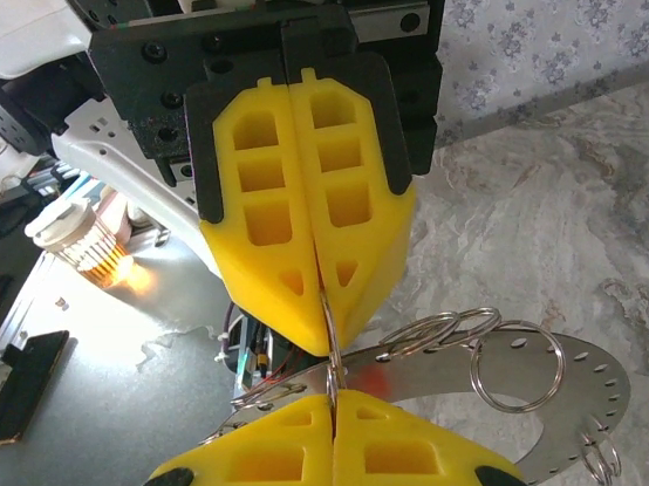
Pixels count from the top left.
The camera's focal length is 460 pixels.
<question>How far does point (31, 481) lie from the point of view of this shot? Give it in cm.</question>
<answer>52.1 cm</answer>
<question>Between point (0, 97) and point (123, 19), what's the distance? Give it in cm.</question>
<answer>21.1 cm</answer>
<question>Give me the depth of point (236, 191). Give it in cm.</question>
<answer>10.5 cm</answer>
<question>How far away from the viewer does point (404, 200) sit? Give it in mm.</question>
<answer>106 mm</answer>
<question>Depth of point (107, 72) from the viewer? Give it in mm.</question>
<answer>126 mm</answer>
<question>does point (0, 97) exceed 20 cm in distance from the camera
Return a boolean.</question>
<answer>true</answer>
